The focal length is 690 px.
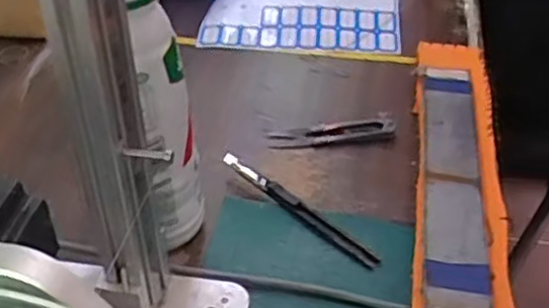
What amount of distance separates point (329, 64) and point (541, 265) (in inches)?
35.82

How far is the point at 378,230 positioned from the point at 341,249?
0.033 m

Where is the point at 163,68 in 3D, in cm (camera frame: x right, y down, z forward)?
(-6.2, -4.8, 39.0)

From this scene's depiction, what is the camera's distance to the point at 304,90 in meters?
0.629

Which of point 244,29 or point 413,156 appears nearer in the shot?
point 413,156

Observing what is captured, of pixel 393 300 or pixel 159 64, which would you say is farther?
pixel 393 300

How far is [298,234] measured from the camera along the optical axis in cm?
48.4

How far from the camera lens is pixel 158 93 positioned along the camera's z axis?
1.301 ft

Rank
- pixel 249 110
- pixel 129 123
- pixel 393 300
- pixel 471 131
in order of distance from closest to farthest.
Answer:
pixel 129 123, pixel 393 300, pixel 471 131, pixel 249 110

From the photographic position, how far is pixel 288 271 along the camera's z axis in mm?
457

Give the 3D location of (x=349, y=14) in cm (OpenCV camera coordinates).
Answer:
(7.5, -13.8, 69.5)

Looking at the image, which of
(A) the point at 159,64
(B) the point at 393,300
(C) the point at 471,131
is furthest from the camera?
(C) the point at 471,131

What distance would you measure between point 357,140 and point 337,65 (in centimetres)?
11.9

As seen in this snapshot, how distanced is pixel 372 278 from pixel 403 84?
0.231 m

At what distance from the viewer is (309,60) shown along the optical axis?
66.5 cm

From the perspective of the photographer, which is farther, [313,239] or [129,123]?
[313,239]

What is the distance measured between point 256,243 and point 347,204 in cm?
7.7

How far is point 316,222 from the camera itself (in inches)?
19.23

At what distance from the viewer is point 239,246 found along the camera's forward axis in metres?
0.479

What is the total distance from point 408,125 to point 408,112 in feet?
0.051

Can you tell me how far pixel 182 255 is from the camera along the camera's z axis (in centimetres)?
47.7

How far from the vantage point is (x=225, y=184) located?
538 millimetres

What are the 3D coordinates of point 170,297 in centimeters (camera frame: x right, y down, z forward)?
(-6.3, 8.7, 41.8)
